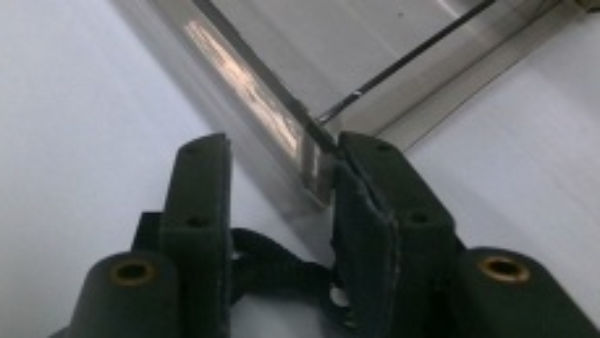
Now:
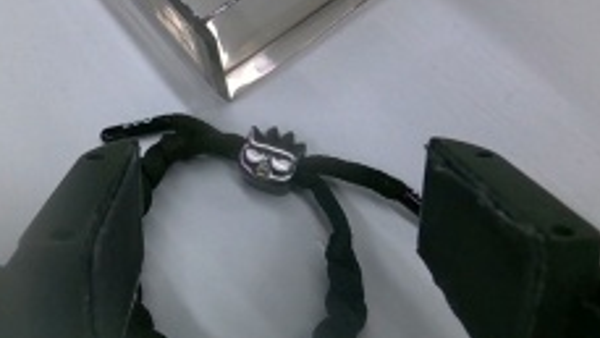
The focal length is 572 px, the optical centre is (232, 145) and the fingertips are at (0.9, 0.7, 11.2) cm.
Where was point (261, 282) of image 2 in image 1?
out of view
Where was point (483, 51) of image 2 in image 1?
out of view
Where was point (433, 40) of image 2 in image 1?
[556, 148]
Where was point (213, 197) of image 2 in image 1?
out of view
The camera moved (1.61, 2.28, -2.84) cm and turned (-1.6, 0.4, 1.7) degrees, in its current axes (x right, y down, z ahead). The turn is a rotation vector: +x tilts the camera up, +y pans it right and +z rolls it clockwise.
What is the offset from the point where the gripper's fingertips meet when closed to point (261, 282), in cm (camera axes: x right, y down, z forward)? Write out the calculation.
Same point in image 1: out of view, so can't triangulate
Depth by eye ≈ 12.9 cm
Right of the camera = (x - centre x) * depth / focal length = (261 - 232) * 12.9 / 572 = 0.7 cm
Down from the camera = (y - centre y) * depth / focal length = (282 - 145) * 12.9 / 572 = 3.1 cm
Offset = (right, down, depth) - fingertips = (0.7, 3.1, 12.9) - (0.9, 0.7, 11.2) = (-0.2, 2.4, 1.7) cm
Between the fingers? no
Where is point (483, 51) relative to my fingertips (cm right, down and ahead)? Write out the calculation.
Same point in image 1: out of view, so can't triangulate
Depth by eye ≈ 14.9 cm
Right of the camera = (x - centre x) * depth / focal length = (483 - 232) * 14.9 / 572 = 6.5 cm
Down from the camera = (y - centre y) * depth / focal length = (51 - 145) * 14.9 / 572 = -2.4 cm
Offset = (right, down, depth) - fingertips = (6.5, -2.4, 14.9) - (0.9, 0.7, 11.2) = (5.6, -3.1, 3.7) cm
Between the fingers? no
